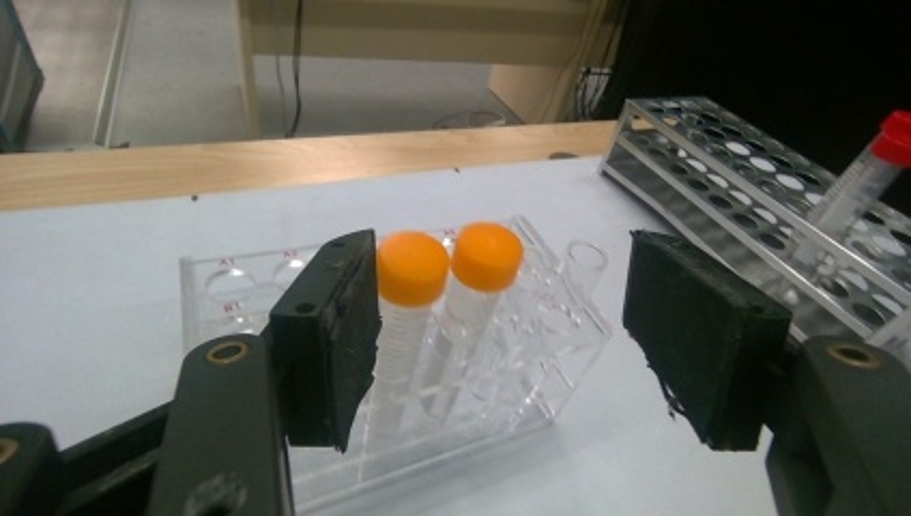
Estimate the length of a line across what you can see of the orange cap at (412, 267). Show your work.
True span: about 2.1 cm
Endpoints: (412, 233), (412, 306)
Span in pixels = 306 - 233 = 73 px
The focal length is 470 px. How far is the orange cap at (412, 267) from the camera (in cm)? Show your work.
Depth = focal length * true span / span in pixels = 470 * 2.1 / 73 = 13.5 cm
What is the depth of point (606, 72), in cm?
177.6
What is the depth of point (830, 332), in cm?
29.4
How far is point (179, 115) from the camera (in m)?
1.646
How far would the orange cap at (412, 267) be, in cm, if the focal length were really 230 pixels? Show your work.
Depth = focal length * true span / span in pixels = 230 * 2.1 / 73 = 6.6 cm
